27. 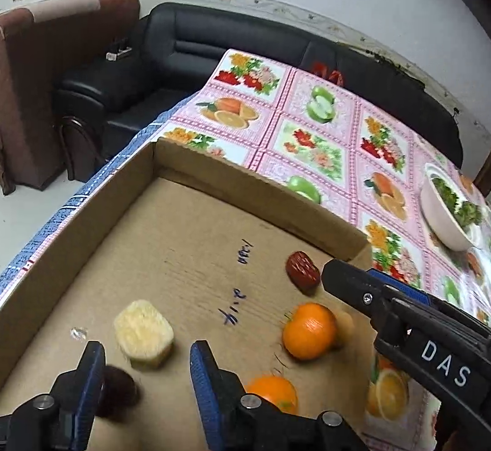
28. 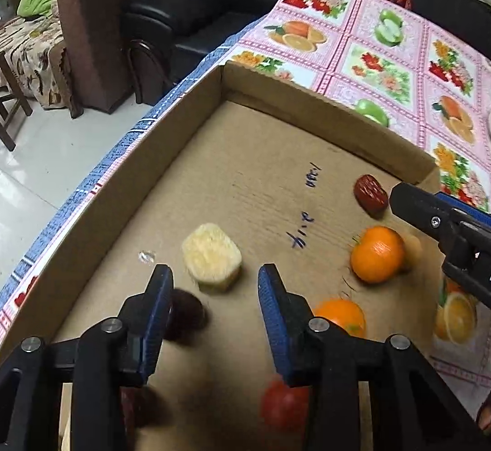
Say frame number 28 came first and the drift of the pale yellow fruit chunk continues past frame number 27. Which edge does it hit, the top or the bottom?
the bottom

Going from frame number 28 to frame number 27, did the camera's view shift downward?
no

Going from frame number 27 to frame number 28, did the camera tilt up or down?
down

